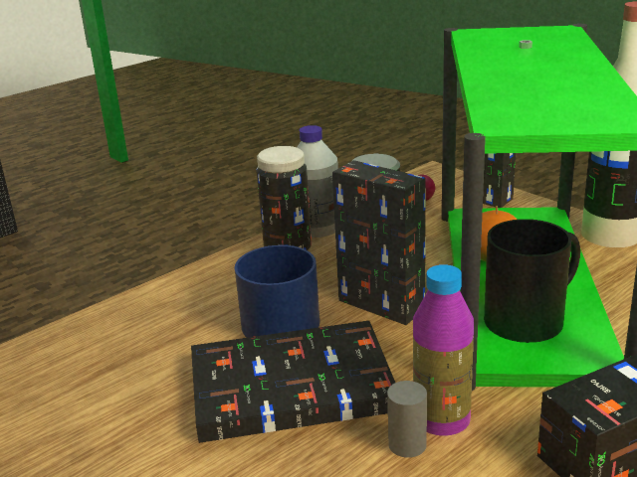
The photo places the cylinder at (407, 418) at a depth of seventy-three centimetres.
Looking through the camera, the box at (380, 239) is about ninety-one centimetres away.
A straight line from the mug at (277, 299) to the bottle at (444, 352) would be twenty-two centimetres long.
The distance from the surface at (334, 287) to the cylinder at (407, 418) is thirty-one centimetres.
